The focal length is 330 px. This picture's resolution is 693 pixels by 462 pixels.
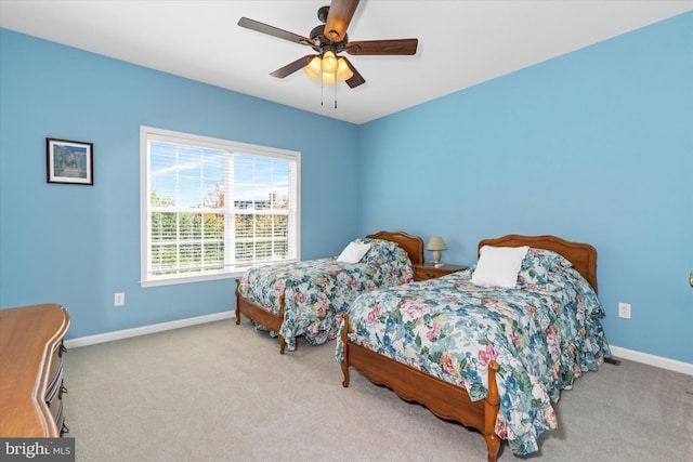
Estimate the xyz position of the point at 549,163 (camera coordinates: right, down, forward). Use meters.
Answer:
(2.06, -0.68, 3.39)

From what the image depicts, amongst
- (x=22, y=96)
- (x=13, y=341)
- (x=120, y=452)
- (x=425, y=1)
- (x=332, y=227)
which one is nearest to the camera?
(x=13, y=341)

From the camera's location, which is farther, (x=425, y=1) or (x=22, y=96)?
(x=22, y=96)

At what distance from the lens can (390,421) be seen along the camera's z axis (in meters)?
2.08

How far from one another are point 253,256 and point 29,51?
9.62ft

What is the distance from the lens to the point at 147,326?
3.62 meters

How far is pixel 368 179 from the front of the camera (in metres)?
5.43

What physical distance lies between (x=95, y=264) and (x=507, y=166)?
4.43 m

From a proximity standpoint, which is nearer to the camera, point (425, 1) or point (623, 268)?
point (425, 1)

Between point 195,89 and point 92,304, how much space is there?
101 inches

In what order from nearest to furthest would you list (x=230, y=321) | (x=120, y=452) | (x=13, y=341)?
(x=13, y=341) < (x=120, y=452) < (x=230, y=321)

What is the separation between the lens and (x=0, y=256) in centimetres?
288

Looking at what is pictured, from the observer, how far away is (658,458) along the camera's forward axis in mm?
1735

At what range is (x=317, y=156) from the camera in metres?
5.05

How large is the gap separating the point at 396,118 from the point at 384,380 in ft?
12.6

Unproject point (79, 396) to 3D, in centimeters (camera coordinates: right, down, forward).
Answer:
(-187, 116, 234)

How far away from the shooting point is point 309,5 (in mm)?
2520

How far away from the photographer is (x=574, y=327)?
2590 mm

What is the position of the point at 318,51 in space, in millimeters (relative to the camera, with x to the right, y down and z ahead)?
(-201, -1310, 2434)

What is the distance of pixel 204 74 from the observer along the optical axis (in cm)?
371

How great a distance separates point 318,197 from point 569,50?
3396mm

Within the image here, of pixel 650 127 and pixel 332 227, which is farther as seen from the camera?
pixel 332 227

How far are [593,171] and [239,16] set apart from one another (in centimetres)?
339
